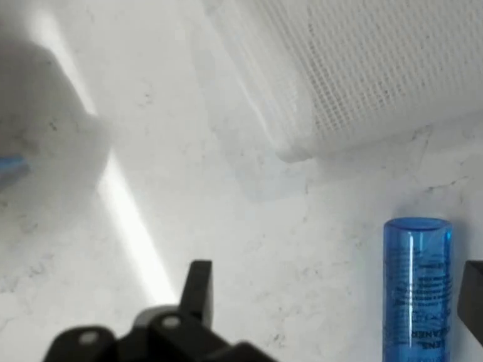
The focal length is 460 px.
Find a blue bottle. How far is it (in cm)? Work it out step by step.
Pixel: (416, 235)
Opposite edges: (384, 298), (450, 298)
Size in the image = 450 − 384 = 66 px
Actual size ≈ 3.0 cm
Distance = focal length × actual size / size in the image = 460 × 3.0 / 66 = 20.9 cm
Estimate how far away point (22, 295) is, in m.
0.263
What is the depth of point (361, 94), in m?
0.226
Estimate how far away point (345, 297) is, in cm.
24.5
